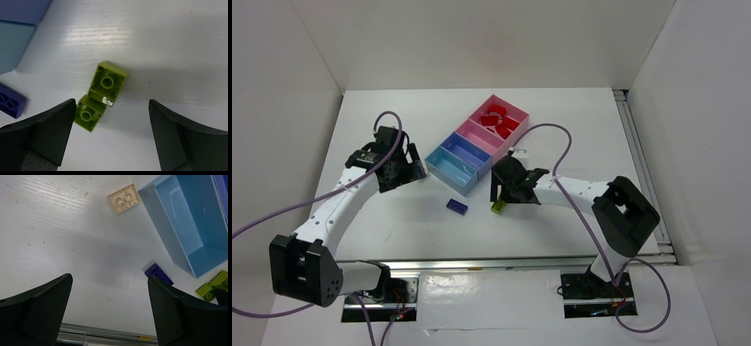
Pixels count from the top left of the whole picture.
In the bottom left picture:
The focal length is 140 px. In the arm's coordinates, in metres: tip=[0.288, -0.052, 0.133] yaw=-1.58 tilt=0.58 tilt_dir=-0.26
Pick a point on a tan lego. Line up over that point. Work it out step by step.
Tan lego: pixel (123, 198)
Where the gripper would land: (100, 250)
Error right in the picture ≈ 0.036 m
Error up in the picture ≈ 0.088 m
Picture right, in the arm's axes = (cos(yaw), sin(yaw)) = (cos(-1.58), sin(-1.58)) = (-0.009, -1.000)
Picture up, in the arm's axes = (-sin(yaw), cos(yaw)) = (1.000, -0.009)
Move = error right × picture right + error up × picture up = 0.036 × (-0.009, -1.000) + 0.088 × (1.000, -0.009) = (0.088, -0.037) m
Goal = tip + move = (0.288, -0.052) + (0.088, -0.037) = (0.376, -0.089) m
Distance to move = √(0.088² + (-0.037)²) = 0.095 m
Already lined up (within 0.02 m)? 0.095 ≥ 0.02, so no
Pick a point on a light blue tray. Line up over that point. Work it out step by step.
Light blue tray: pixel (185, 221)
Where the gripper would land: (100, 250)
Error right in the picture ≈ 0.162 m
Error up in the picture ≈ 0.052 m
Picture right, in the arm's axes = (cos(yaw), sin(yaw)) = (cos(-1.58), sin(-1.58)) = (-0.009, -1.000)
Picture up, in the arm's axes = (-sin(yaw), cos(yaw)) = (1.000, -0.009)
Move = error right × picture right + error up × picture up = 0.162 × (-0.009, -1.000) + 0.052 × (1.000, -0.009) = (0.051, -0.162) m
Goal = tip + move = (0.288, -0.052) + (0.051, -0.162) = (0.339, -0.214) m
Distance to move = √(0.051² + (-0.162)²) = 0.170 m
Already lined up (within 0.02 m)? 0.170 ≥ 0.02, so no
